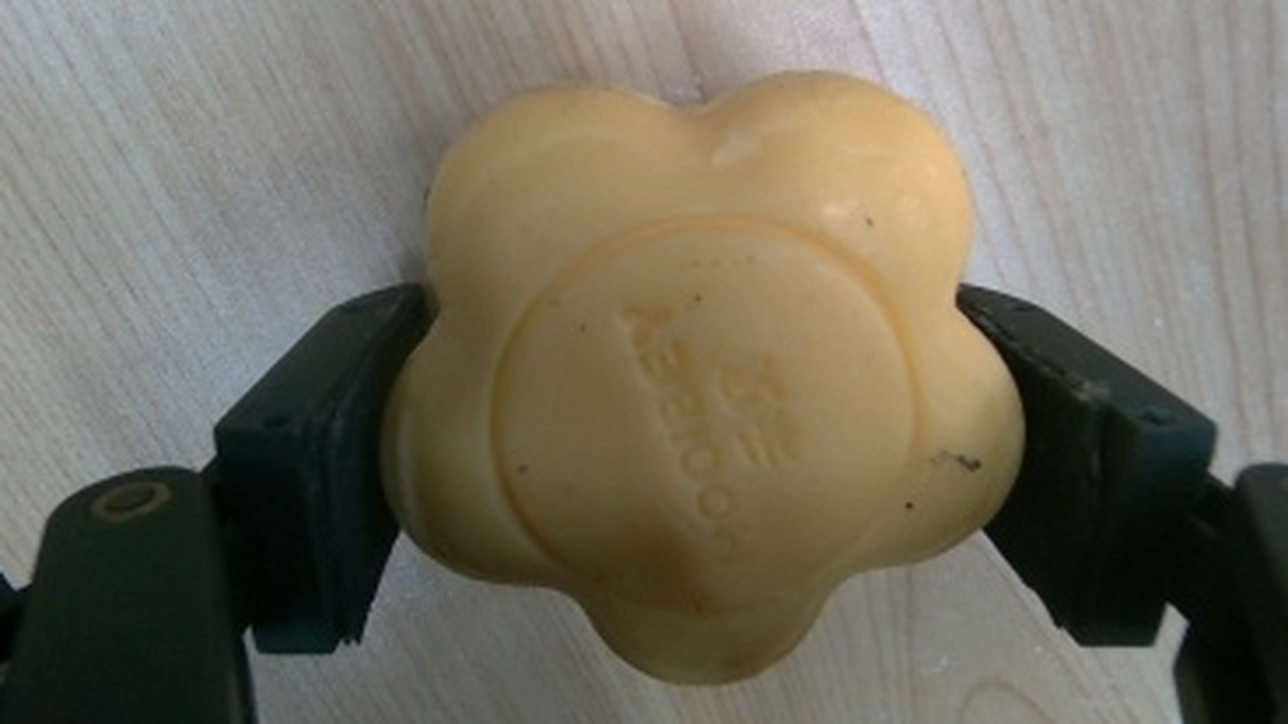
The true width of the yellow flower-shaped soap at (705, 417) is 5 cm.
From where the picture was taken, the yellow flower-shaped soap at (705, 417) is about 6 cm away.
